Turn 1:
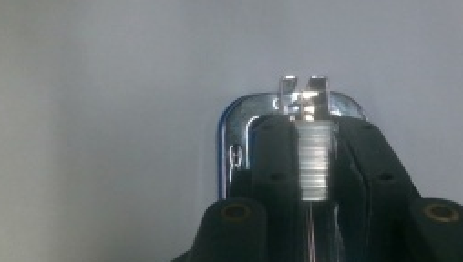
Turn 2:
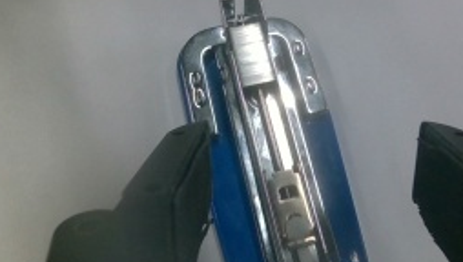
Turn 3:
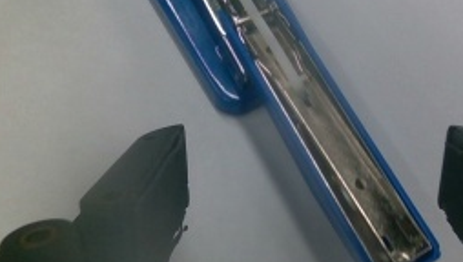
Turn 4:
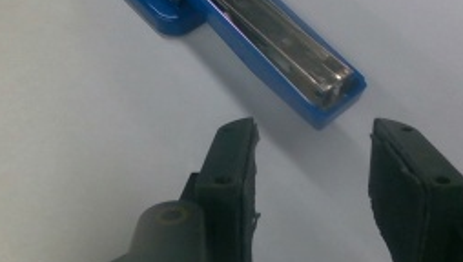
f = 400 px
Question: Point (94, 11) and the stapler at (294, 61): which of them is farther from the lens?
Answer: point (94, 11)

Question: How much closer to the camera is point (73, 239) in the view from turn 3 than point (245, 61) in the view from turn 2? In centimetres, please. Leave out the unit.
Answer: 7.6

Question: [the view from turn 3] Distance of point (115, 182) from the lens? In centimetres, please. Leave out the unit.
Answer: 7.5

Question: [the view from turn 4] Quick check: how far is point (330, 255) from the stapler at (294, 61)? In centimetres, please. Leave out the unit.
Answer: 7.5

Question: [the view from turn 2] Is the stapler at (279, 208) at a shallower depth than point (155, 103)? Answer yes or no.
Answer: yes

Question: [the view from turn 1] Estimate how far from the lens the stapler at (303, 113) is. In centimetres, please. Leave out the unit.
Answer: 9.9

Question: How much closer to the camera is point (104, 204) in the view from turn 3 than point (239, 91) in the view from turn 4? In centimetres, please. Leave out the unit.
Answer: 10.9

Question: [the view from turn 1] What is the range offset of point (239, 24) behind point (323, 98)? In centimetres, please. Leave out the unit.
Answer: 7.1

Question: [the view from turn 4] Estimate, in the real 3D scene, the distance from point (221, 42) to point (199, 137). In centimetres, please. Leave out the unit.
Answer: 4.9

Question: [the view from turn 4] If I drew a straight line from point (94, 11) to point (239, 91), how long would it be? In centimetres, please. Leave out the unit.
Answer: 8.3

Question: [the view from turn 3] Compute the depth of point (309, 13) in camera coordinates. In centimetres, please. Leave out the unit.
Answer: 18.9

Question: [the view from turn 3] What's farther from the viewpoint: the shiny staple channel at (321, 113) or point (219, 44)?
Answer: point (219, 44)

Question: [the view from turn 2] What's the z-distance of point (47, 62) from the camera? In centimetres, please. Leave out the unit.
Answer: 18.3

